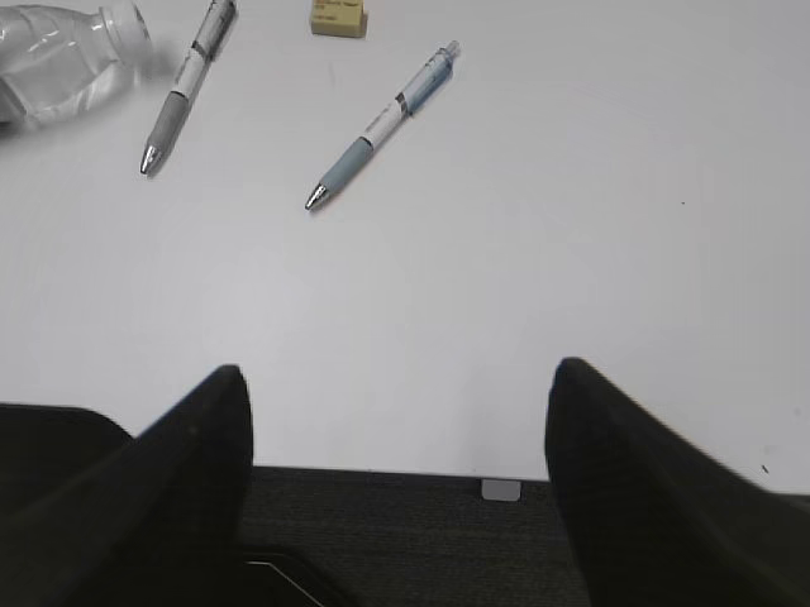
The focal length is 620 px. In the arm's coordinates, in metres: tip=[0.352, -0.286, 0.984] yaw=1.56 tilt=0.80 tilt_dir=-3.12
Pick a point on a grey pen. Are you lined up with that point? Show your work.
Grey pen: at (437, 70)
Going straight down, the gripper lands at: (410, 477)
Offset right in the image ≈ 0.020 m
Offset up in the image ≈ 0.238 m
Image right, in the arm's axes = (cos(yaw), sin(yaw)) = (cos(1.56), sin(1.56)) = (0.011, 1.000)
Image up, in the arm's axes = (-sin(yaw), cos(yaw)) = (-1.000, 0.011)
Move = offset right × image right + offset up × image up = 0.020 × (0.011, 1.000) + 0.238 × (-1.000, 0.011) = (-0.238, 0.023) m
Target = tip + move = (0.352, -0.286) + (-0.238, 0.023) = (0.114, -0.263) m
Distance to move = √((-0.238)² + 0.023²) = 0.239 m
Lined up (within 0.02 m)? 0.239 ≥ 0.02, so no
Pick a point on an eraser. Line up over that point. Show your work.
Eraser: at (336, 18)
Going straight down, the gripper lands at: (410, 477)
Offset right in the image ≈ -0.042 m
Offset up in the image ≈ 0.276 m
Image right, in the arm's axes = (cos(yaw), sin(yaw)) = (cos(1.56), sin(1.56)) = (0.011, 1.000)
Image up, in the arm's axes = (-sin(yaw), cos(yaw)) = (-1.000, 0.011)
Move = offset right × image right + offset up × image up = -0.042 × (0.011, 1.000) + 0.276 × (-1.000, 0.011) = (-0.276, -0.039) m
Target = tip + move = (0.352, -0.286) + (-0.276, -0.039) = (0.076, -0.325) m
Distance to move = √((-0.276)² + (-0.039)²) = 0.279 m
Lined up before moving (within 0.02 m)? 0.279 ≥ 0.02, so no
